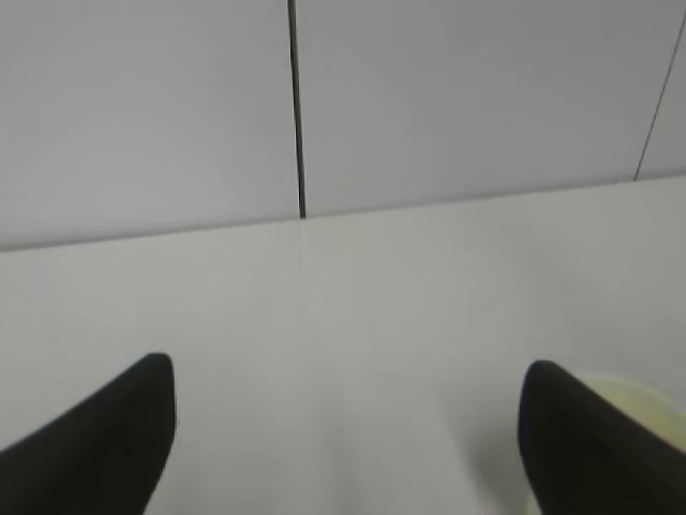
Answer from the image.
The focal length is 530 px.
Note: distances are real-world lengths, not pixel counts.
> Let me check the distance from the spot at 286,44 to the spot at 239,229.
Taking depth into account, the spot at 286,44 and the spot at 239,229 are 185 mm apart.
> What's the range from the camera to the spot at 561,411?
From the look of it, the spot at 561,411 is 91 mm from the camera.
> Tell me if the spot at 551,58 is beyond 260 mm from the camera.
yes
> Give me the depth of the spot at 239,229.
The spot at 239,229 sits 532 mm from the camera.
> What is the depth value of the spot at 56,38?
The camera depth at the spot at 56,38 is 409 mm.
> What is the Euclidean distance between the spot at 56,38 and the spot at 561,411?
The distance of the spot at 56,38 from the spot at 561,411 is about 450 mm.
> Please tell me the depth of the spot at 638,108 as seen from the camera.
The spot at 638,108 lies at roughly 552 mm from the camera.
